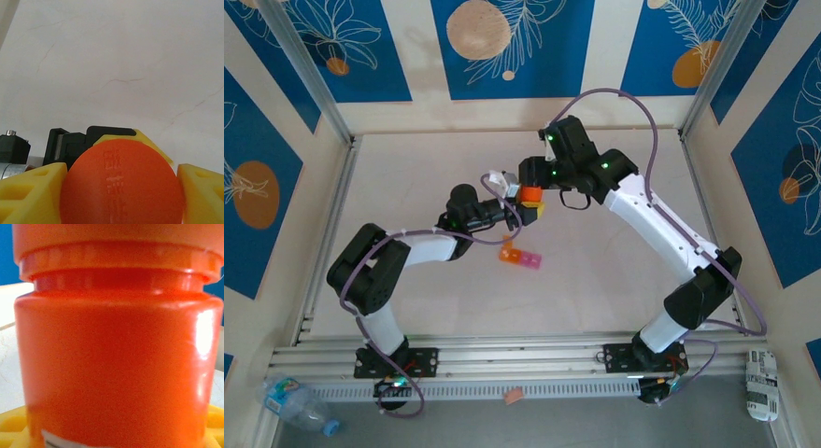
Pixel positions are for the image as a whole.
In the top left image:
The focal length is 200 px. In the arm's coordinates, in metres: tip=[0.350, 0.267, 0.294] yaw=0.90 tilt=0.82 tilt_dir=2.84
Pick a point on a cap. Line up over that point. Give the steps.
Cap: at (110, 198)
Spot straight below the gripper: (122, 173)
Gap right in the picture: about 0.000 m
Gap up in the picture: about -0.009 m
Picture right, in the arm's axes = (cos(yaw), sin(yaw)) = (cos(0.90), sin(0.90)) = (0.622, 0.783)
Picture up, in the arm's axes = (-sin(yaw), cos(yaw)) = (-0.783, 0.622)
Move = gap right * picture right + gap up * picture up = 0.000 * (0.622, 0.783) + (-0.009) * (-0.783, 0.622) = (0.007, -0.006) m
Goal = tip + move = (0.350, 0.267) + (0.007, -0.006) = (0.357, 0.261) m
Length of the move = sqrt(0.007^2 + (-0.006)^2) = 0.009 m
Lined up before the move (within 0.02 m)? 0.009 < 0.02, so yes
